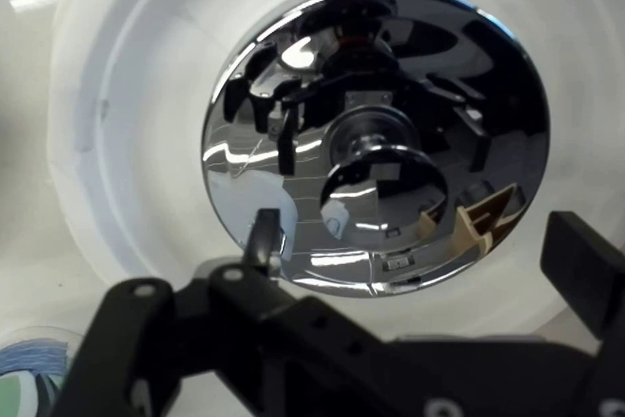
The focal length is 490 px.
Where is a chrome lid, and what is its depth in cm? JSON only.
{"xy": [378, 124], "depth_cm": 18.2}
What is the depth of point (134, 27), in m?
0.155
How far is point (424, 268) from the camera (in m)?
0.214
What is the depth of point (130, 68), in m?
0.165
